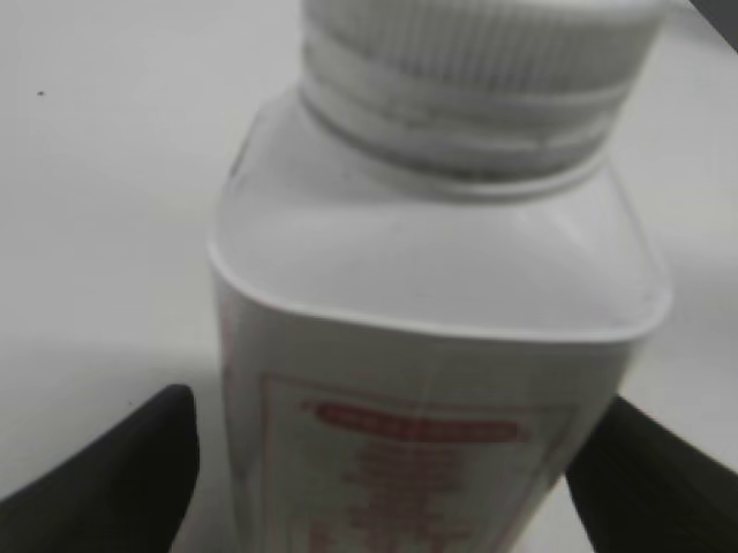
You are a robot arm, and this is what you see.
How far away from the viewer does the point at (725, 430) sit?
17.2 centimeters
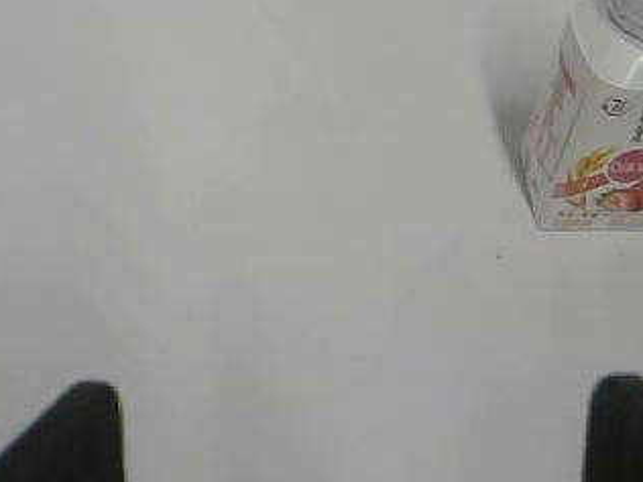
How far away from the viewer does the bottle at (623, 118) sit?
36.5 centimeters
